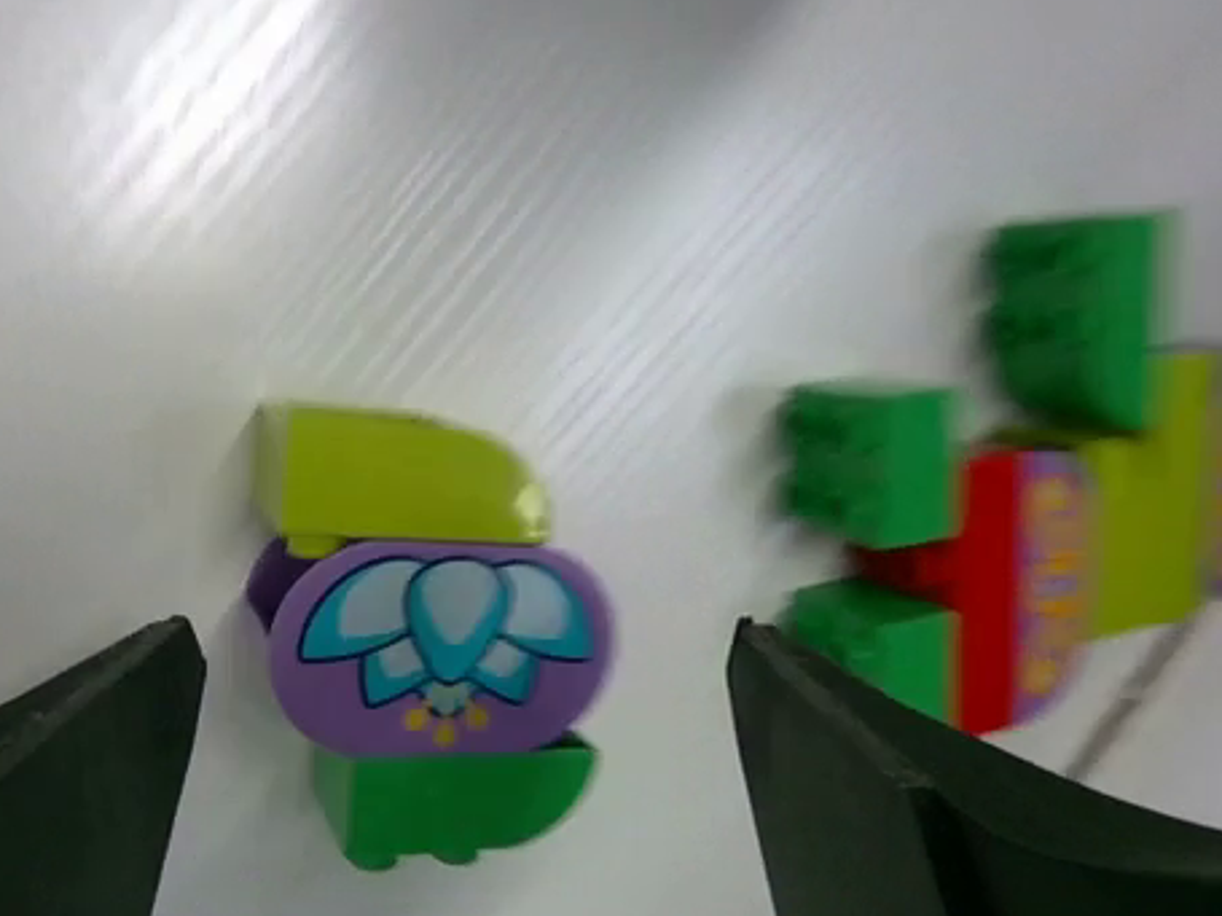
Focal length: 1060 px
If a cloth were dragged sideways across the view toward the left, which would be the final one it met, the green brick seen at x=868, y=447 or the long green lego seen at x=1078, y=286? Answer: the green brick
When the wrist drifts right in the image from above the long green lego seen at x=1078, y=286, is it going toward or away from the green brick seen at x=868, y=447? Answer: away from
